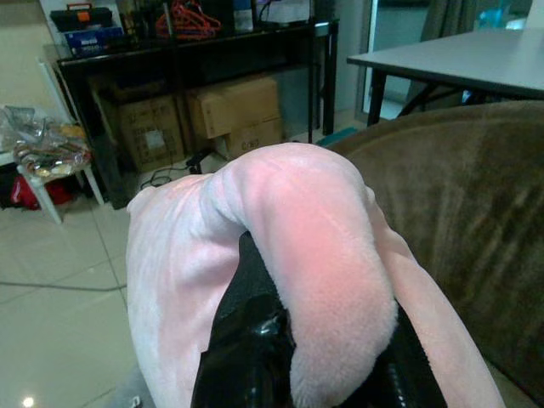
How much farther from the viewer is the surface at (523, 144) than the surface at (297, 195)? Answer in a sentence. From the camera, the surface at (523, 144) is more distant than the surface at (297, 195) by 42.1 cm.
Is the gap between the camera and the surface at (300, 196) smaller than 3 cm? Write 1 for yes and 0 for no. 0
Give me the depth of the surface at (188, 14). Answer in a sentence. In camera coordinates, the surface at (188, 14) has a depth of 136.4 cm.
What's farther from the viewpoint: the surface at (476, 121) or the surface at (201, 264)? Answer in a sentence. Of the surface at (476, 121) and the surface at (201, 264), the one with the larger depth is the surface at (476, 121).
How far back from the lens is the surface at (170, 222)? Answer in a sentence. Along the camera's viewing axis, the surface at (170, 222) is 13.6 cm out.
How far off is the surface at (188, 14) from the surface at (523, 144)? Answer in a sentence. distance from the surface at (523, 144) to the surface at (188, 14) is roughly 130.3 cm
